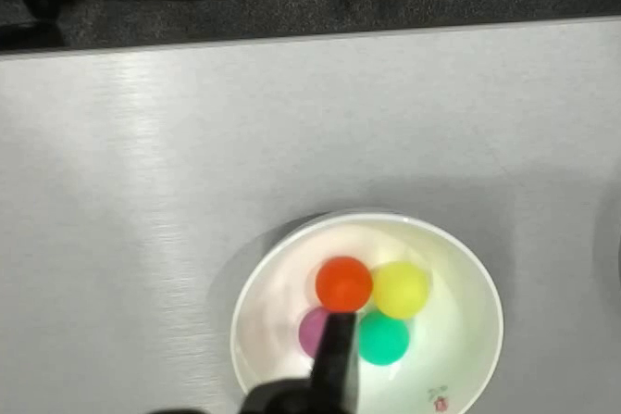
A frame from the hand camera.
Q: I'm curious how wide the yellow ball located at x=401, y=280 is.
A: 1.5 inches.
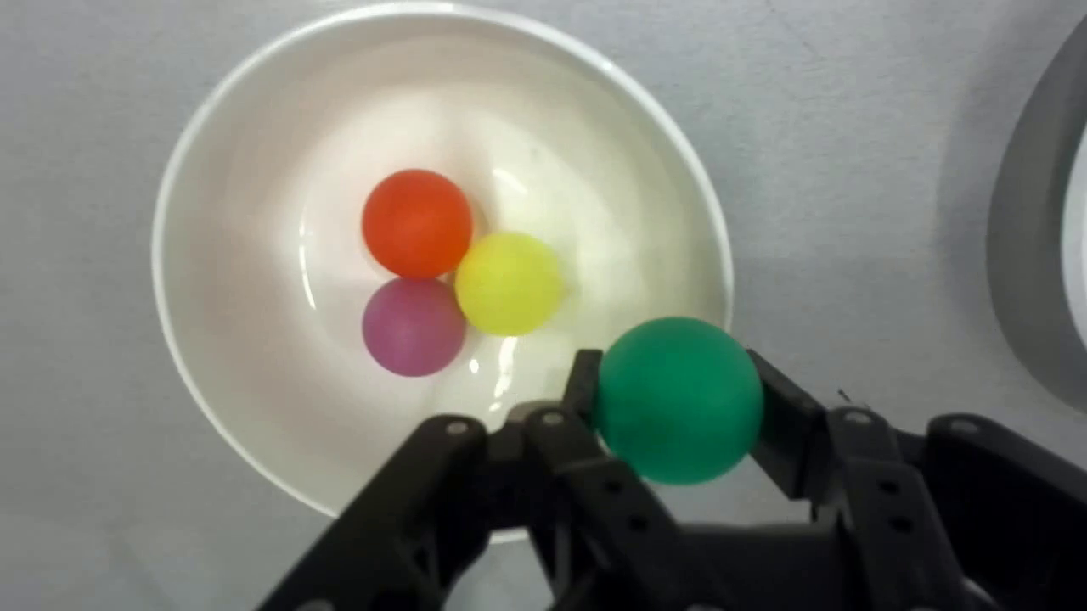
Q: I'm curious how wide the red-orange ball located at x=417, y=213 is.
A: 1.4 inches.
